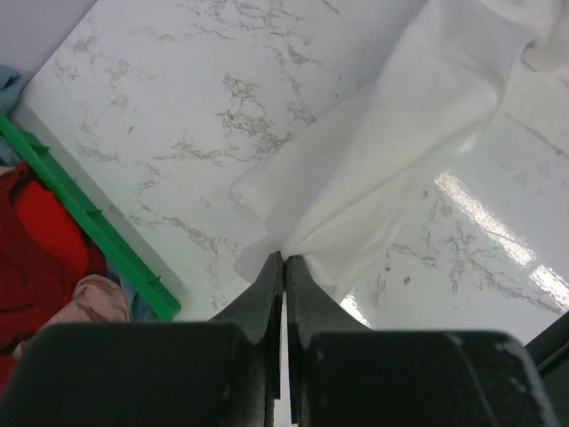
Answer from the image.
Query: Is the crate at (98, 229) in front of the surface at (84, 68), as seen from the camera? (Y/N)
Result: Y
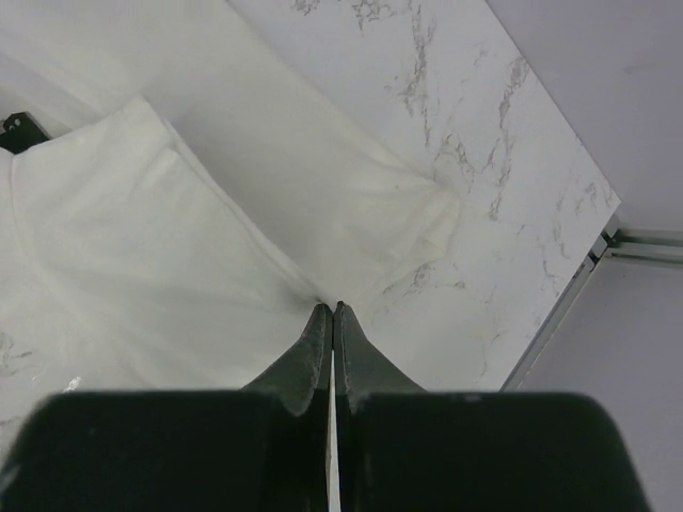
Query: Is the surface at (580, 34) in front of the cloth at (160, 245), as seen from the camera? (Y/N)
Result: N
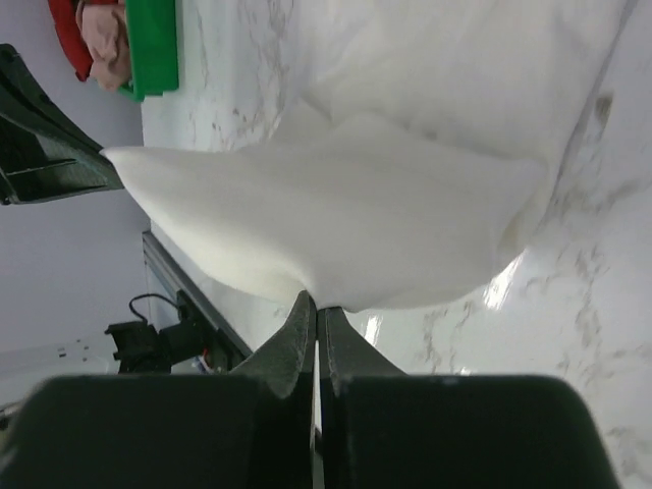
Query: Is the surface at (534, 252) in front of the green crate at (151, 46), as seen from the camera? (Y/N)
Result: Y
